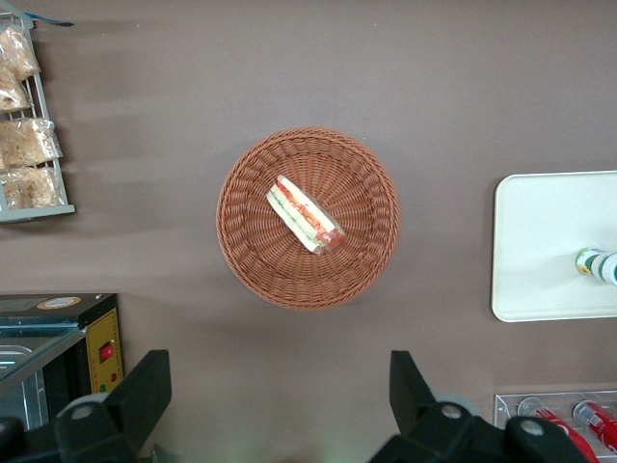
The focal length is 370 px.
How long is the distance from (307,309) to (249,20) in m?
0.453

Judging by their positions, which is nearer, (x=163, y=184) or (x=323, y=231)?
(x=323, y=231)

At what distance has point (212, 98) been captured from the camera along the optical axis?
0.590 meters

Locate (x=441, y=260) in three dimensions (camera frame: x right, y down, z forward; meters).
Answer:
(0.222, 0.042, 0.640)

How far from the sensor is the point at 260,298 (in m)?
0.640

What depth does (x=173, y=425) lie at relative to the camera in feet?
2.240

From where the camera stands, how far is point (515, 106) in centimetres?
59.9

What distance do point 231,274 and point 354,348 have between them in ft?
0.822

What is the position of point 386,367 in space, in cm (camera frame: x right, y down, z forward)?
(14.0, 24.4, 69.7)

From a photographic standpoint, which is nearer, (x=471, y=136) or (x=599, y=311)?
(x=471, y=136)

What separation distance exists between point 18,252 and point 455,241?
2.416ft

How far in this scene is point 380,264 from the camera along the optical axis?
1.886 feet

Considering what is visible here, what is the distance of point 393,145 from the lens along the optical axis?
1.996ft

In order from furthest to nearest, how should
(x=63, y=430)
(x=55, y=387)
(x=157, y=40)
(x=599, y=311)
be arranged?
(x=599, y=311)
(x=157, y=40)
(x=55, y=387)
(x=63, y=430)

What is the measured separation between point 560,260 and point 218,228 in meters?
0.577

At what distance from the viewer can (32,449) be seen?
3.64 inches

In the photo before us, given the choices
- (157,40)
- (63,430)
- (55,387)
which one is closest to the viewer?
(63,430)

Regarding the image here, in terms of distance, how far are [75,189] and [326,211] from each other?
16.16 inches

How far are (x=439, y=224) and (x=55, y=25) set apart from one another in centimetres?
67.6

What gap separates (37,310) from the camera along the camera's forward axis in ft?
1.827

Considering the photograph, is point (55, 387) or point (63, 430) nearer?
point (63, 430)

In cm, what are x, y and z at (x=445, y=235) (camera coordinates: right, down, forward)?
(22.8, -0.1, 63.3)

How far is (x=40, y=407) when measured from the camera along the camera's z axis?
1.746 ft
